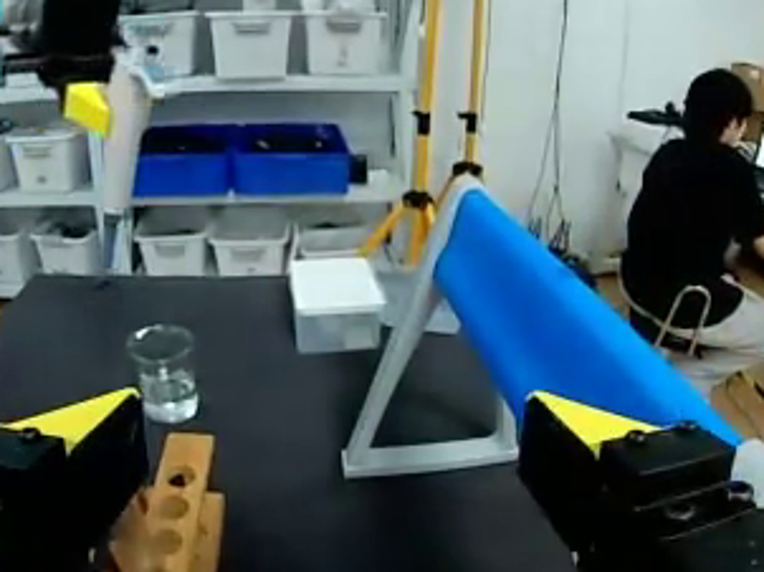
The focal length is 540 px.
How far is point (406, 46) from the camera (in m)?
2.192
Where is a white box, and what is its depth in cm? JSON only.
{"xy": [251, 39], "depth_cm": 170.0}
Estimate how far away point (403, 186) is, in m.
2.064
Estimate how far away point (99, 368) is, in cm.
56.9
